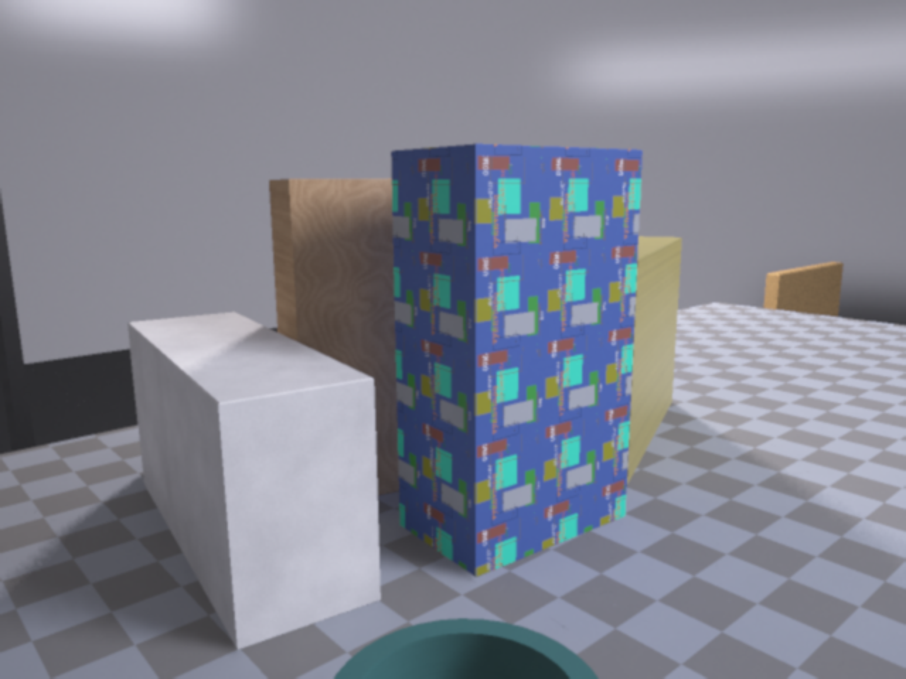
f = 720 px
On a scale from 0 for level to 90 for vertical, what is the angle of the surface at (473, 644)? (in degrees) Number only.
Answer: 90
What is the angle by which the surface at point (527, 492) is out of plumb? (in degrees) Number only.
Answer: 0
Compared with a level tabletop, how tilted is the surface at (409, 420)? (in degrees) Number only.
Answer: 90
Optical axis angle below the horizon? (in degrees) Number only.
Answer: 12
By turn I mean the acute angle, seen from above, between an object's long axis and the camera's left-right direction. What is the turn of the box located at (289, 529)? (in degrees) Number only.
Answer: 57
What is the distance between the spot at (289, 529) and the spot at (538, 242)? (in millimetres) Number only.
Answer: 194
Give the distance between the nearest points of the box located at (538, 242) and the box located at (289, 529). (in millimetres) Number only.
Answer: 50
